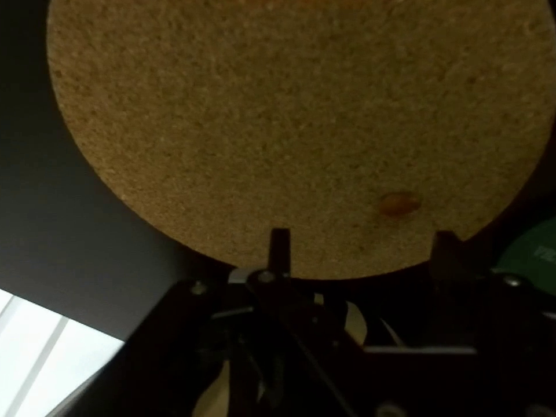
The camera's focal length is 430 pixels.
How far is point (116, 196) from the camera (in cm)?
21.2
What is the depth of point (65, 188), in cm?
21.3
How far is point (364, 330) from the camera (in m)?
0.221
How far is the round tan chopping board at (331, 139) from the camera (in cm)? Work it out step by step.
Actual size ≈ 17.7 cm
Endpoints: (74, 139), (547, 139)
Size in the image = 547 - 74 = 473 px
Depth = focal length · actual size / size in the image = 430 · 17.7 / 473 = 16.1 cm
